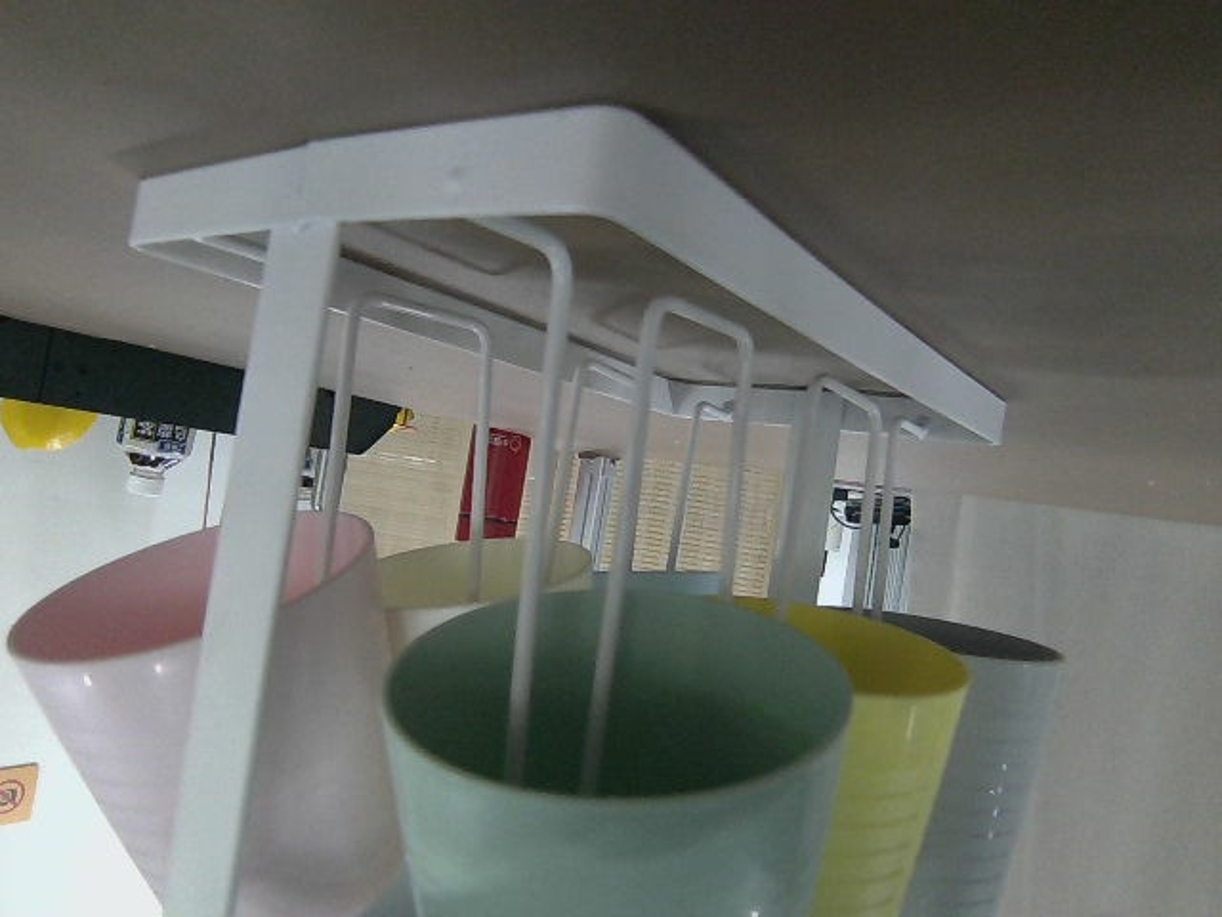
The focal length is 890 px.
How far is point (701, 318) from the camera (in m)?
0.182
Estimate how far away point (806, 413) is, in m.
0.257
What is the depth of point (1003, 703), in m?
0.229
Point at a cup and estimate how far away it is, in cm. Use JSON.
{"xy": [707, 816], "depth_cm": 12.4}
